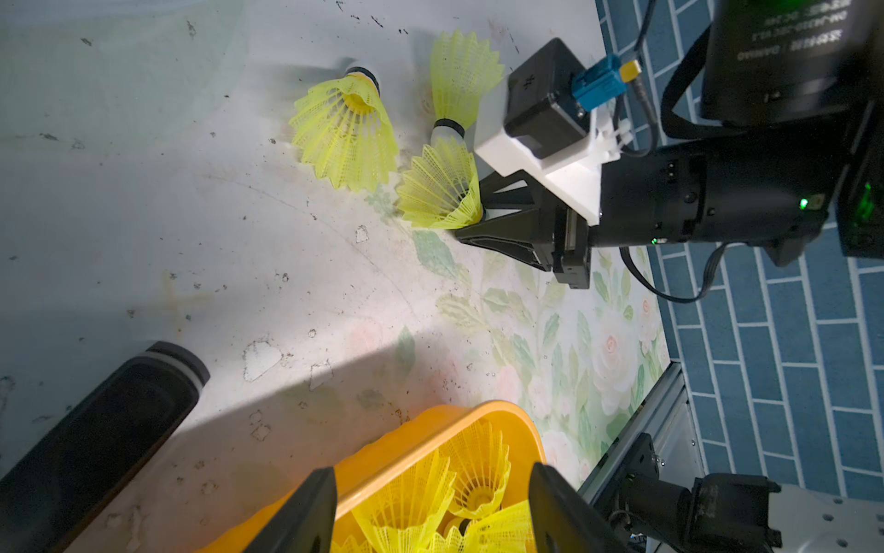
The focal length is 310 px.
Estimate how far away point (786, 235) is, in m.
0.152
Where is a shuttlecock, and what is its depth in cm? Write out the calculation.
Location: (342, 125)
Edge pixels: (301, 147), (389, 121)
Span in the image = sqrt((389 - 301)^2 + (147 - 121)^2) = 92 px
Real span ≈ 5.7 cm
Distance from the camera = focal length * real span / span in the image = 310 * 5.7 / 92 = 19.2 cm
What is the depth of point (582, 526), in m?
0.066
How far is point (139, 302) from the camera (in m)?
0.147
